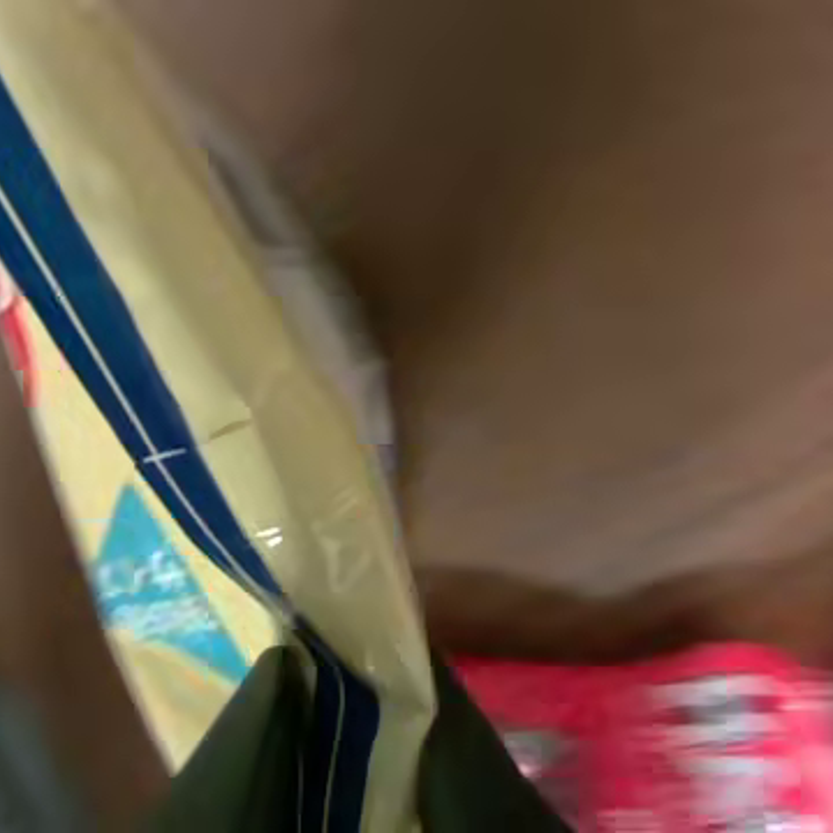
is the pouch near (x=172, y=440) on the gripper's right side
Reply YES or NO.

NO

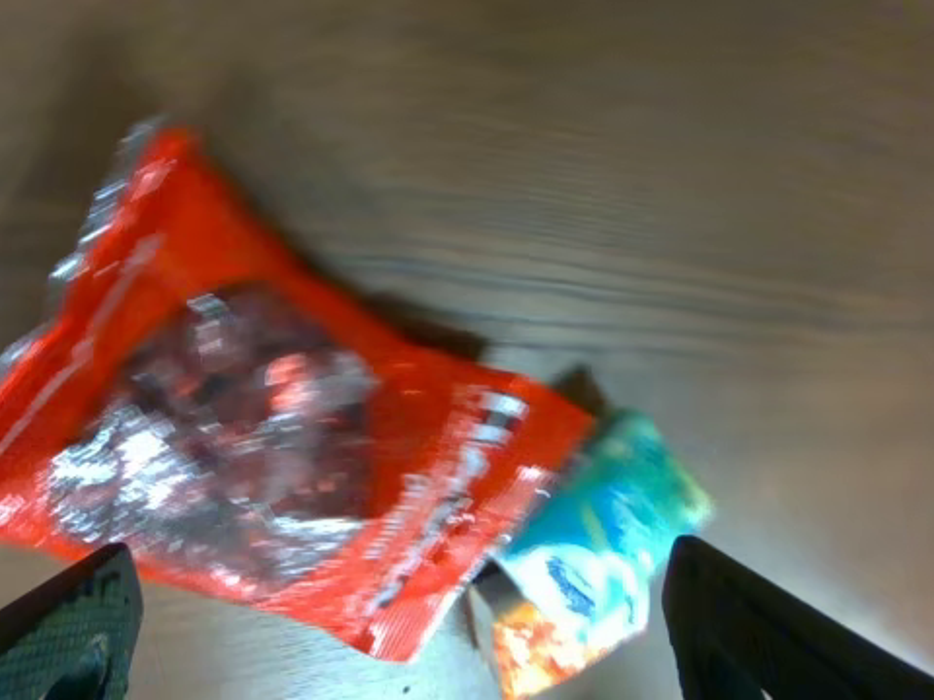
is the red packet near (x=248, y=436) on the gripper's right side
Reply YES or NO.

NO

